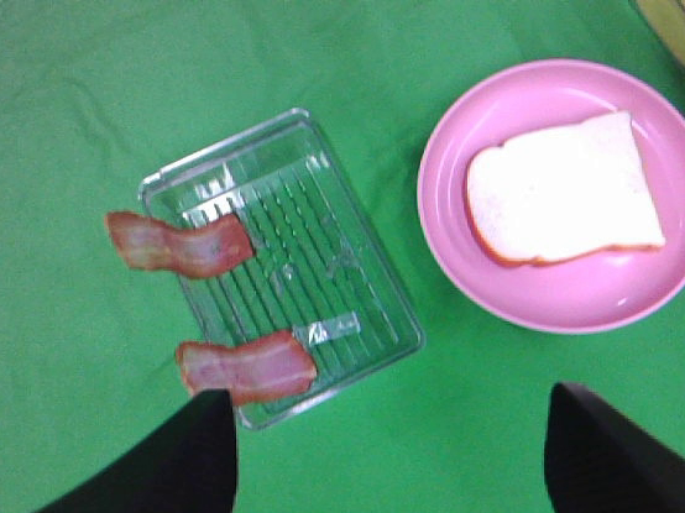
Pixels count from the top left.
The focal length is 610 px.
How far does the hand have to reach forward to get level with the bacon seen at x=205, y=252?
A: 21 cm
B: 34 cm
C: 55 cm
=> B
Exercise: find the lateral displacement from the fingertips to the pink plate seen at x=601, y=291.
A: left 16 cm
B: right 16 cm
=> B
